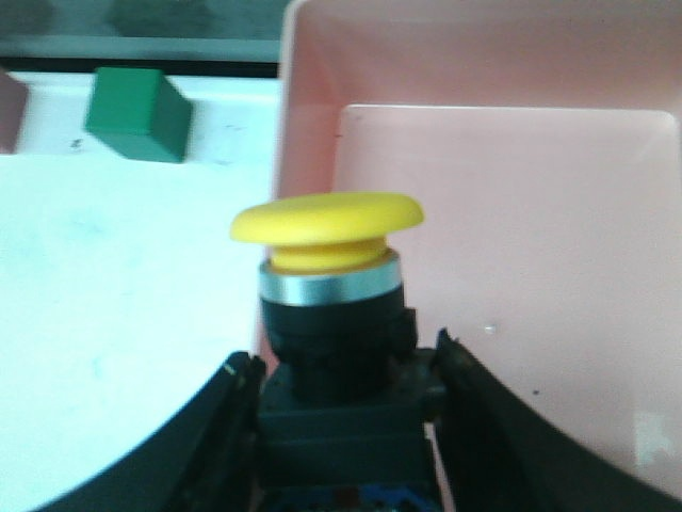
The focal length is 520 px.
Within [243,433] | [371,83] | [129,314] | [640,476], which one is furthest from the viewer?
[129,314]

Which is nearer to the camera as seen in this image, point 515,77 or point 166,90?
point 515,77

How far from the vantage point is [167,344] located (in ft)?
1.165

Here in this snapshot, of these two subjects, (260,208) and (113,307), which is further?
(113,307)

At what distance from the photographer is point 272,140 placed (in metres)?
0.373

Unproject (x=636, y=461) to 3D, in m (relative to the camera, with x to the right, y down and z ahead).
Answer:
(0.164, 0.119, 0.290)

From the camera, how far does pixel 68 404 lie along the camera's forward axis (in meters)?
0.359

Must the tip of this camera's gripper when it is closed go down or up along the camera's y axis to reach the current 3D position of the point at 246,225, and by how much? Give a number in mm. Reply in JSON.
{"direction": "up", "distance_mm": 35}

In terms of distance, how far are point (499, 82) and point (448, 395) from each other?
0.899 ft

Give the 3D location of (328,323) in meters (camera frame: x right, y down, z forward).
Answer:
(-0.002, 0.014, 0.090)

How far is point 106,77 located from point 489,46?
9.62 inches

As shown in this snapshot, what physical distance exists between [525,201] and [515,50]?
9.2 centimetres

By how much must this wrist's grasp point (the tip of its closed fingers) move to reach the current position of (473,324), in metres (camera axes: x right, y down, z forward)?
(0.080, 0.018, 0.204)

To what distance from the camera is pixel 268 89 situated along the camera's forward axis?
1.252 feet

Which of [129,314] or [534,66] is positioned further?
[129,314]

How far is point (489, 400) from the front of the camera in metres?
0.086

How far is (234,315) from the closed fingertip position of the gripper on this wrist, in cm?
24.6

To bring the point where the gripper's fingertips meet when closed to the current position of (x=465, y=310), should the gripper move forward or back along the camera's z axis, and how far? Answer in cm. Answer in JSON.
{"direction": "forward", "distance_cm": 20.7}

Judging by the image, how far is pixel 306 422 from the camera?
0.091 metres

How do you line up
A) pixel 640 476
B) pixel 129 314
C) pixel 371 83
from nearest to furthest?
pixel 640 476 → pixel 371 83 → pixel 129 314

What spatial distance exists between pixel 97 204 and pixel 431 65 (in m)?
0.256

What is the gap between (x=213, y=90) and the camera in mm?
390

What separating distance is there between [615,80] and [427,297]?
167 mm

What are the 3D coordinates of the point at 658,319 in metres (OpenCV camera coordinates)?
(0.184, 0.044, 0.304)

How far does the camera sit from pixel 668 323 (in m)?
0.303

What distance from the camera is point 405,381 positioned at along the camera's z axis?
0.097 metres

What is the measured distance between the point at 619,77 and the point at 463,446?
29.9 cm
